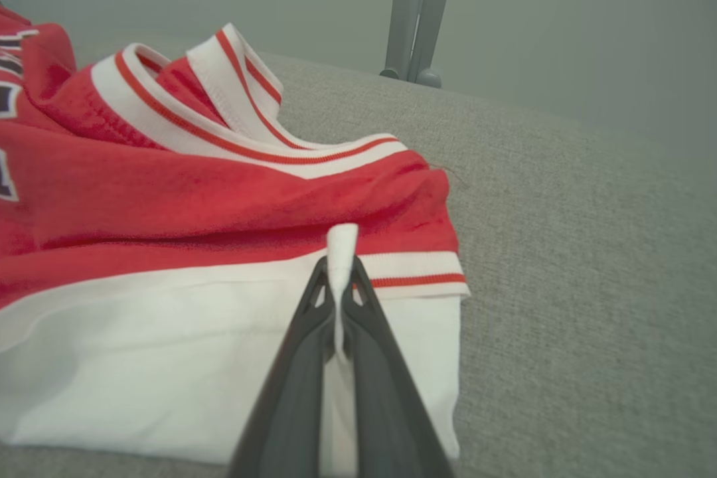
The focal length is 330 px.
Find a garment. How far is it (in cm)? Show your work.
Location: (121, 213)
Opposite edges: (166, 455), (190, 52)
Apparent size = sqrt((190 - 166)**2 + (455 - 52)**2) = 404 px
Physical size ~ 13.9 cm
Distance from the camera = focal length * physical size / apparent size = 330 * 13.9 / 404 = 11.4 cm
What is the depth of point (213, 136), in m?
0.124
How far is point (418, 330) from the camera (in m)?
0.105
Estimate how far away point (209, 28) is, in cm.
58.9
